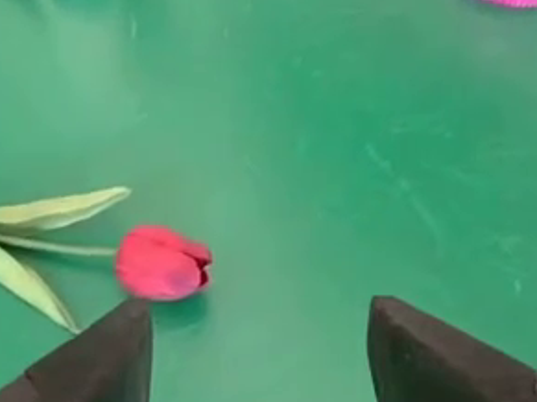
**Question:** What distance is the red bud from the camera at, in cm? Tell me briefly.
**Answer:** 27.6 centimeters.

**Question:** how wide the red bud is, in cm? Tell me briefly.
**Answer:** Probably around 4.5 centimeters.

